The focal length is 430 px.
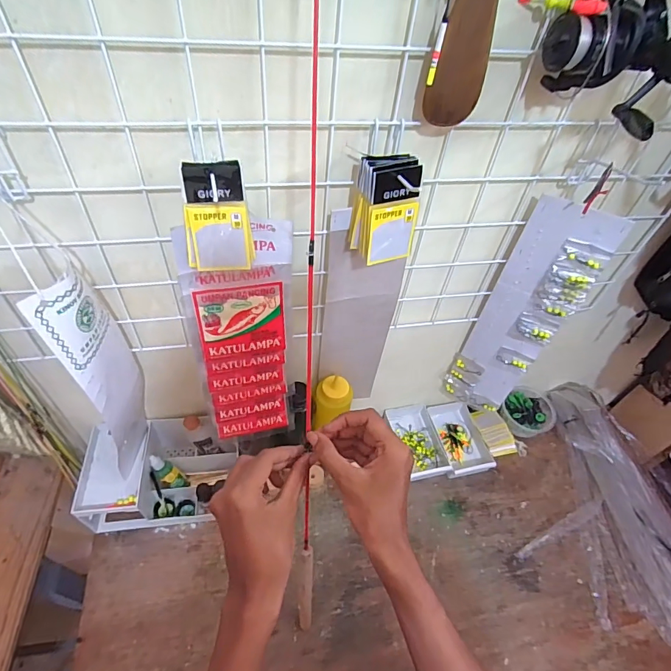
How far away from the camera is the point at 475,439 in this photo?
2.685 ft

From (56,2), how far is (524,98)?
0.397 meters

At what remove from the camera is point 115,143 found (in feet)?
1.225

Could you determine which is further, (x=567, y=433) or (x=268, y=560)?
(x=567, y=433)

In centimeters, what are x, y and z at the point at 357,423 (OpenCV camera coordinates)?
(2.1, 8.5, 40.8)

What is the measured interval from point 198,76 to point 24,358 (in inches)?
16.89

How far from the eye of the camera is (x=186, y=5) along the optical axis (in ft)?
1.019

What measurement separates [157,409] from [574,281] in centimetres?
63.8

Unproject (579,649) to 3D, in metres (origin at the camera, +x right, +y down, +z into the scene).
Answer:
(0.359, 0.463, 0.625)

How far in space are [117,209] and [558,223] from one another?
478 mm

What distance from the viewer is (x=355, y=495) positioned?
374mm

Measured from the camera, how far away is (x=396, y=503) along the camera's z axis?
37.4cm

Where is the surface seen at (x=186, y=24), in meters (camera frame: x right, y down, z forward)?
(-0.112, -0.232, 0.317)

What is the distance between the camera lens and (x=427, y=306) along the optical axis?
2.028 ft

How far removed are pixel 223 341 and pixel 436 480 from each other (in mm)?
488

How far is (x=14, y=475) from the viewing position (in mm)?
644

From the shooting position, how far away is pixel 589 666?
24.11 inches

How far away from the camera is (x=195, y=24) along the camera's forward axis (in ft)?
1.047

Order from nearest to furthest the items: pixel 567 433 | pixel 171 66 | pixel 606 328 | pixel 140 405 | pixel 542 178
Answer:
pixel 171 66, pixel 542 178, pixel 140 405, pixel 606 328, pixel 567 433

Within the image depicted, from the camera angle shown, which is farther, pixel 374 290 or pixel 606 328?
pixel 606 328

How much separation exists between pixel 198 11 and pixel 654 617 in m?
0.956

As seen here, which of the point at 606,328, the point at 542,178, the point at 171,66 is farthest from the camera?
the point at 606,328

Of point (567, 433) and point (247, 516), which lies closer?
point (247, 516)
